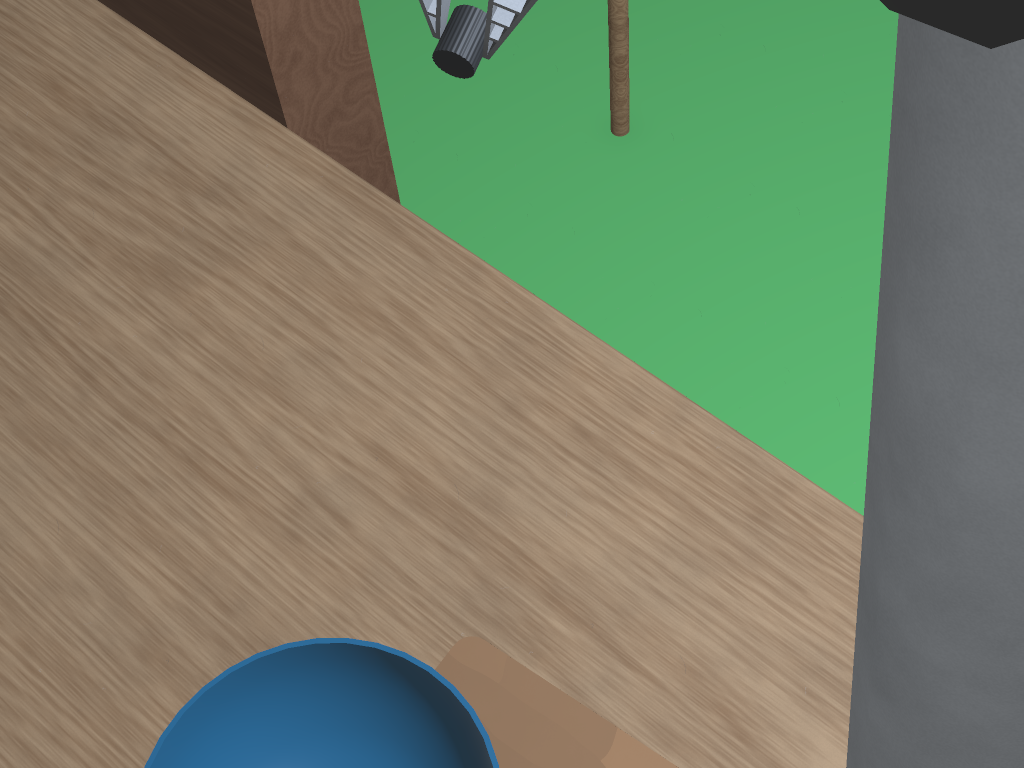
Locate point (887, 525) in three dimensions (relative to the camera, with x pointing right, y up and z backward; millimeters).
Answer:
(90, -34, -368)

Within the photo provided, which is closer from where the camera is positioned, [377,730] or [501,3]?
[501,3]

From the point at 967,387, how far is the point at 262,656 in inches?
22.52

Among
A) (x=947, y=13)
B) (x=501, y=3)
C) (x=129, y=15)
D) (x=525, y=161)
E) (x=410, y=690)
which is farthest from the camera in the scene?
(x=525, y=161)

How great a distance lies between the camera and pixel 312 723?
84.4 cm

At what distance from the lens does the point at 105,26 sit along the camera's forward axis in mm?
1185

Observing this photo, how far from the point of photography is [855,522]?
91.1 centimetres

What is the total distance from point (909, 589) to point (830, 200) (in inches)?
72.77

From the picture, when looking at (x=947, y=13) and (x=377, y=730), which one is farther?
(x=377, y=730)

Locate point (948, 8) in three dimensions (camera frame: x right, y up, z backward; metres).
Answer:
(0.062, 0.054, -0.218)

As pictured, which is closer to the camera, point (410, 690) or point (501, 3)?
point (501, 3)

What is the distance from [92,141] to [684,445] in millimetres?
498

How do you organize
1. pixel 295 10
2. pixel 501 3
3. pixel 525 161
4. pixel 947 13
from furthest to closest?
1. pixel 525 161
2. pixel 295 10
3. pixel 501 3
4. pixel 947 13

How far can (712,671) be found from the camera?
86.8 centimetres

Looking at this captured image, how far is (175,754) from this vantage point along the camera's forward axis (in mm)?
801

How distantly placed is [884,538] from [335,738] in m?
0.532

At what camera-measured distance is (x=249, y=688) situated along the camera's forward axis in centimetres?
82.2

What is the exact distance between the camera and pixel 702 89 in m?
2.293

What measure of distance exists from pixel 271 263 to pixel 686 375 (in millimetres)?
1054

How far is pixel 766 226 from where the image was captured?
2146 millimetres

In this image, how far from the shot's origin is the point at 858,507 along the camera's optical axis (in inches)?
74.82

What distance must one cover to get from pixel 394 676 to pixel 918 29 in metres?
0.613

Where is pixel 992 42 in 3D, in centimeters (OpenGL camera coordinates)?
(6.7, 4.7, -21.2)
